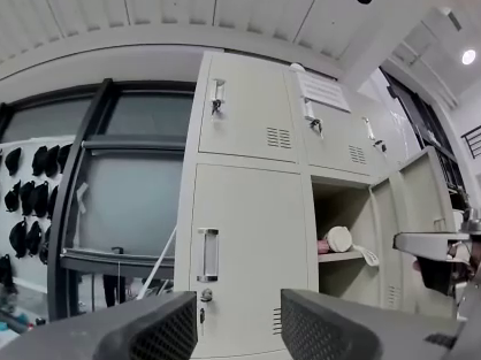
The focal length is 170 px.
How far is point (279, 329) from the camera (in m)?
0.322
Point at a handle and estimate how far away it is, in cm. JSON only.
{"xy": [208, 275], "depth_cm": 32.6}
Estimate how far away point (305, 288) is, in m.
0.357
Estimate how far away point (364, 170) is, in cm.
49.1
